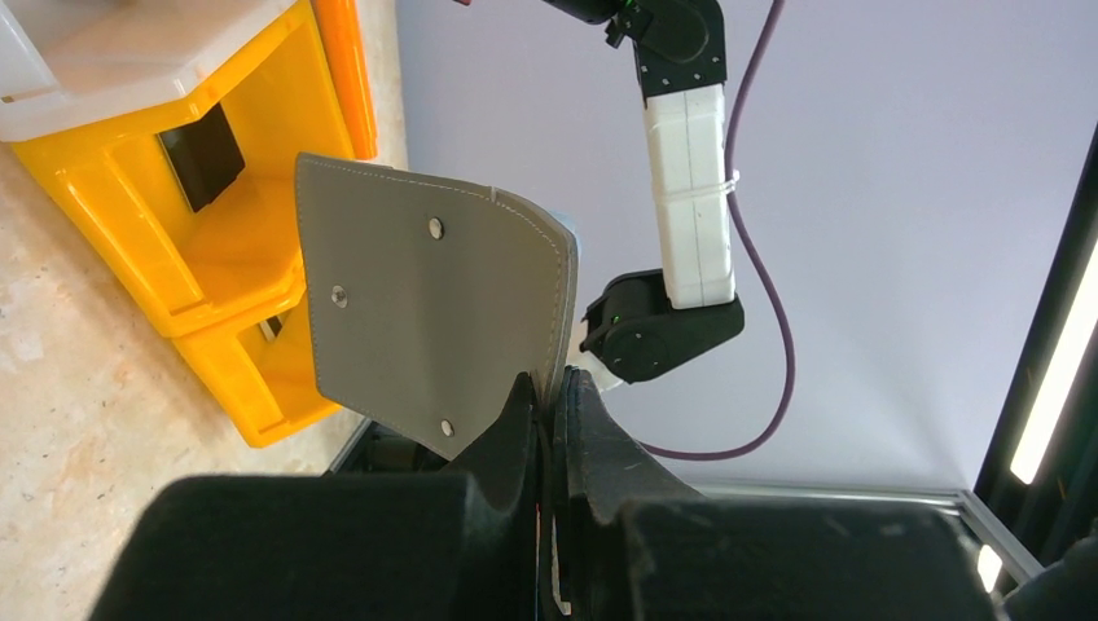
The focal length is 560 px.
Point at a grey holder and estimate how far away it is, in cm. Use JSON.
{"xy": [440, 259], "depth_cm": 16.3}
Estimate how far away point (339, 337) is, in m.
0.19
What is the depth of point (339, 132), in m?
0.40
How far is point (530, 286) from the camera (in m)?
0.14
